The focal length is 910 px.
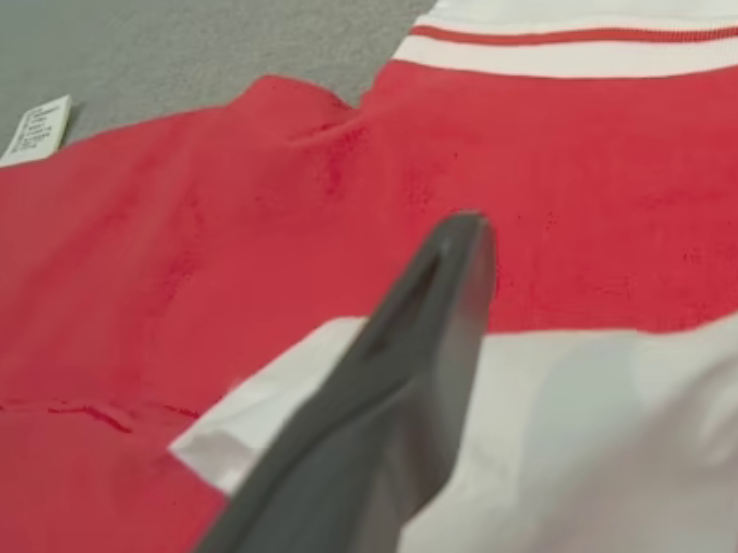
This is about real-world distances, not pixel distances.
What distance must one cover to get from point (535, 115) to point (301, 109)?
7.6 centimetres

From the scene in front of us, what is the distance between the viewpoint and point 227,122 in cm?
28.3

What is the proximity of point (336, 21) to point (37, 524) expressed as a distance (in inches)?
6.54

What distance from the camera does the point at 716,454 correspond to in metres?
0.134

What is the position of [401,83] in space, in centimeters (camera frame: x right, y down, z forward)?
(0.8, -5.1, 24.6)

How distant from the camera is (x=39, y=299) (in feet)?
1.048

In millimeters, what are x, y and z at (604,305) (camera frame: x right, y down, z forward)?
(46, 6, 179)

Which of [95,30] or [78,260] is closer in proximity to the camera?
[78,260]

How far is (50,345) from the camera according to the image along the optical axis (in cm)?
30.2

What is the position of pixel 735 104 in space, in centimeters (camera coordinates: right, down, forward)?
(7.5, -3.6, 17.8)

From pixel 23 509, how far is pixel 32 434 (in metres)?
0.020

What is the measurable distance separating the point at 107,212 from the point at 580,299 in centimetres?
18.0

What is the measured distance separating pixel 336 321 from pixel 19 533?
10.2 centimetres

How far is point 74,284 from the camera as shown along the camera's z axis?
310 mm

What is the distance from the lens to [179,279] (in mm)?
276

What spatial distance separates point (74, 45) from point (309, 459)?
1.318 ft

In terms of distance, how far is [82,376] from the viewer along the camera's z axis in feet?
0.931

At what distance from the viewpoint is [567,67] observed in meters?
0.216

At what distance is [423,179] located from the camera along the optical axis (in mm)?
226
